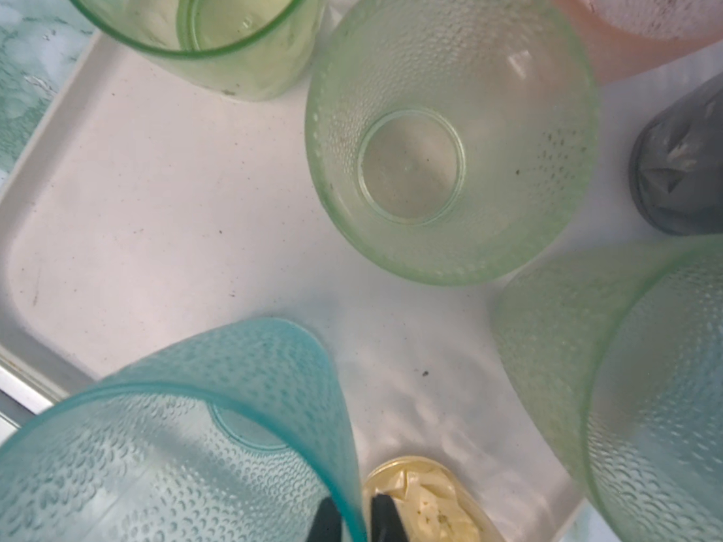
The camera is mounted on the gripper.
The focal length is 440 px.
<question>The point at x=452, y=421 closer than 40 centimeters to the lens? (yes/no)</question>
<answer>Yes</answer>
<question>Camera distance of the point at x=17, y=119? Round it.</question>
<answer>18 centimeters</answer>
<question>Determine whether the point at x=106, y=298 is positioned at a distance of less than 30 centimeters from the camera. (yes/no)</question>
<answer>Yes</answer>
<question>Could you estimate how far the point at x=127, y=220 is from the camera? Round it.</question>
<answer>19 centimeters</answer>
